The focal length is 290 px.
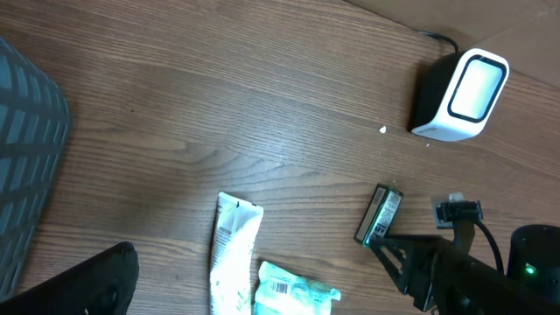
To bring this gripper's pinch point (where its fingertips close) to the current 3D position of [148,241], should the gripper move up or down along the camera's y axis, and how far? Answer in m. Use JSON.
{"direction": "down", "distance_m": 0.069}

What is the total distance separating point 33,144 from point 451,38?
56.1cm

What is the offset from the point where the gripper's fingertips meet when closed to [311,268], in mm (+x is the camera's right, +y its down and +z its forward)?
(46, 125, 314)

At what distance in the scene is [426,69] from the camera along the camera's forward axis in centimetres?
46.0

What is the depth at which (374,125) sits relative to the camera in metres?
0.43

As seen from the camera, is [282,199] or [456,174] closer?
[282,199]

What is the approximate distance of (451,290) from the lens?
8.4 centimetres

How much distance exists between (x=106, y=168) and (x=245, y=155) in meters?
0.17

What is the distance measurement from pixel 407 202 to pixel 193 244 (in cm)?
33.0

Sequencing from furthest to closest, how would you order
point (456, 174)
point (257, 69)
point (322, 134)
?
1. point (456, 174)
2. point (322, 134)
3. point (257, 69)

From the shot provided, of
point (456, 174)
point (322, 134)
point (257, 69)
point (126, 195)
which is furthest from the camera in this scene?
point (456, 174)

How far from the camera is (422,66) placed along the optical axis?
0.46 meters

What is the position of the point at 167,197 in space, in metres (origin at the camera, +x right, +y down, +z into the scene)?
(-0.141, 0.048, 0.353)

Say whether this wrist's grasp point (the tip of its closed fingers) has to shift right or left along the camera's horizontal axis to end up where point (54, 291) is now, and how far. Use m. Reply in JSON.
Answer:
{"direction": "left", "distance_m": 0.048}

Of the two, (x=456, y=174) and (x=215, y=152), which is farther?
(x=456, y=174)

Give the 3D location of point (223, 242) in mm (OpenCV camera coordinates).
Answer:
(-66, 98, 329)

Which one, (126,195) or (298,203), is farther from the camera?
(298,203)

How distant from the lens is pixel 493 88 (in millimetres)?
394

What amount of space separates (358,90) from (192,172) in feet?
0.87

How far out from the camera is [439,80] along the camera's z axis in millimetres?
403

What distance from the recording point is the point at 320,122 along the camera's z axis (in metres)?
0.41

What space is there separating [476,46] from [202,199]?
0.50m

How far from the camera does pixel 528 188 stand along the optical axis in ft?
1.75

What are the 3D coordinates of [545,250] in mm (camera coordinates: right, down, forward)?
(223, 78, 237)

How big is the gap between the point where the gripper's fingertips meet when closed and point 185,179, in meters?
0.29

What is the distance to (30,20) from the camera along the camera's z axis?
30.9 centimetres

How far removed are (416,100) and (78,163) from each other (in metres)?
0.48
